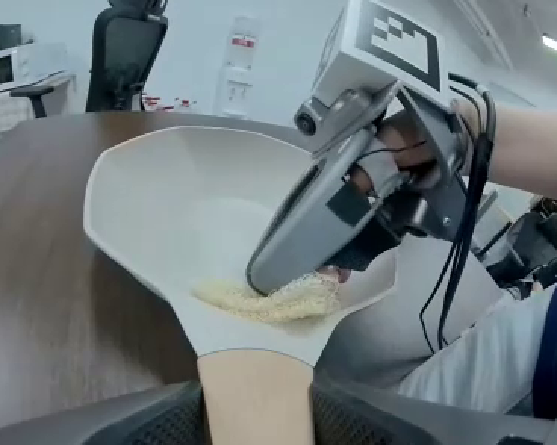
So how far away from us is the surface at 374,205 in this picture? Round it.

13 cm.

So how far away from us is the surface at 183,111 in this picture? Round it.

204 cm.

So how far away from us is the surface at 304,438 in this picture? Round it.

7 cm.

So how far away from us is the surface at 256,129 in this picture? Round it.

71 cm.

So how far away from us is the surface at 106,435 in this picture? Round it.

3 cm.

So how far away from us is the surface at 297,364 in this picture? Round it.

9 cm.

